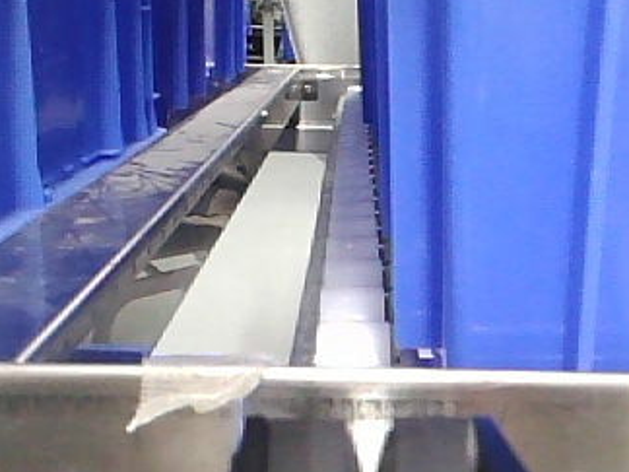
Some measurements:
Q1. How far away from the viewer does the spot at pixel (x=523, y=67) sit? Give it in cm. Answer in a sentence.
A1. The distance between the lens and the spot at pixel (x=523, y=67) is 20.3 centimetres.

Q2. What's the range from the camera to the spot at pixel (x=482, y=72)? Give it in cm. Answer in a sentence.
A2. From the lens, the spot at pixel (x=482, y=72) is about 20.5 centimetres away.

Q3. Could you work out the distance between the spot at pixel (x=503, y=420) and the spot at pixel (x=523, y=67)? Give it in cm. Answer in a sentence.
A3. The direct distance between the spot at pixel (x=503, y=420) and the spot at pixel (x=523, y=67) works out to 7.5 centimetres.

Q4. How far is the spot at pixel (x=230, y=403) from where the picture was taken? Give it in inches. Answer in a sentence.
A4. The spot at pixel (x=230, y=403) appears at a camera distance of 8.0 inches.

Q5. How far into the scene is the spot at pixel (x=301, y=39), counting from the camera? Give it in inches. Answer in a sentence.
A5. From the lens, the spot at pixel (x=301, y=39) is about 55.3 inches away.

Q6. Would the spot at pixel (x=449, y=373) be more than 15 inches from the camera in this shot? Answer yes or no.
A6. no

